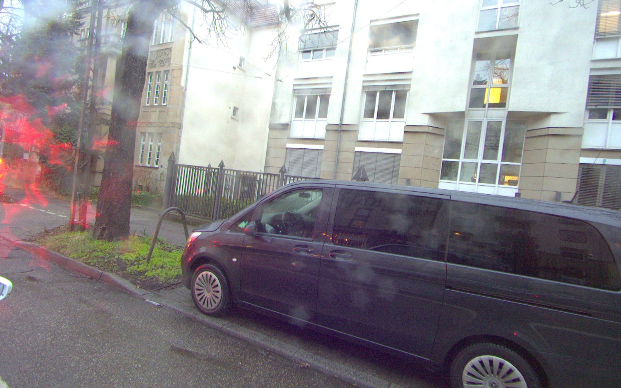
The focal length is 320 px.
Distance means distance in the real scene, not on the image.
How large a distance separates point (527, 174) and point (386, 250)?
11730 millimetres

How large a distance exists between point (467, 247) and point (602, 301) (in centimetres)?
92

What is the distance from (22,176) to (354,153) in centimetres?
1747

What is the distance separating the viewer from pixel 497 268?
2.62 metres

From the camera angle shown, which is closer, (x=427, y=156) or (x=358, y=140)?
(x=427, y=156)

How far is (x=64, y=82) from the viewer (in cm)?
1795

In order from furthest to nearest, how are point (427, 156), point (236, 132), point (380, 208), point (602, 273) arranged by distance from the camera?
point (236, 132)
point (427, 156)
point (380, 208)
point (602, 273)

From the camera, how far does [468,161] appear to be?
1314 cm

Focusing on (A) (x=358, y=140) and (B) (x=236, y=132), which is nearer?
(A) (x=358, y=140)

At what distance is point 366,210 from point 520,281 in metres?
1.40

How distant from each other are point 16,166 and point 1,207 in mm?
9235

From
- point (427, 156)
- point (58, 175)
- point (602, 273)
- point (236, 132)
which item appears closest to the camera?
point (602, 273)

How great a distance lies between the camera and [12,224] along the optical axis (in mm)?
7998

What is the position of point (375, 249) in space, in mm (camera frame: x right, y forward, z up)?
(592, 2964, -420)

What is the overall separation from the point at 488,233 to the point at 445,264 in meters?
0.44

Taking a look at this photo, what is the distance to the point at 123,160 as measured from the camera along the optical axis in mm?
6481

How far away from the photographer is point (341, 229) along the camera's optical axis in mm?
3255

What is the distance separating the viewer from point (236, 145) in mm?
25673

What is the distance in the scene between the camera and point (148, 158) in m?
21.8

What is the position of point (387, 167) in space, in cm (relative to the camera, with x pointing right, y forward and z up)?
(334, 1410, 148)

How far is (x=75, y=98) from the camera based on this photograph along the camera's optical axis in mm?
18433

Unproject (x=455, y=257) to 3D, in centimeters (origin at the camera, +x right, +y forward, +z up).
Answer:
(124, 276, -46)
